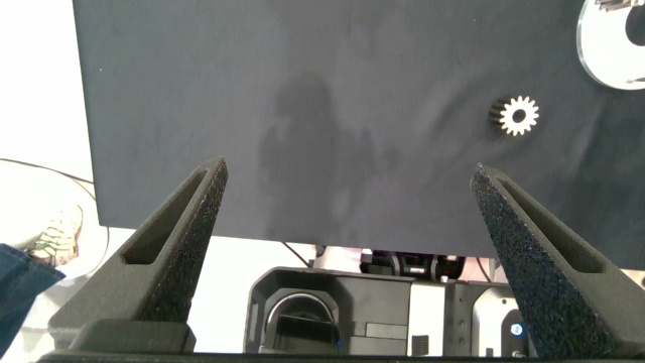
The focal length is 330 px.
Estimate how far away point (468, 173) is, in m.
0.389
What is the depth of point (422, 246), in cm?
41.7
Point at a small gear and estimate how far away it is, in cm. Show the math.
Position in the image: (514, 111)
Edge pixels: (511, 98), (516, 134)
Apparent size = √((516 − 511)² + (134 − 98)²) = 36 px
Actual size ≈ 3.9 cm
Depth = focal length × actual size / apparent size = 330 × 3.9 / 36 = 35.8 cm
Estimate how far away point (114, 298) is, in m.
0.066
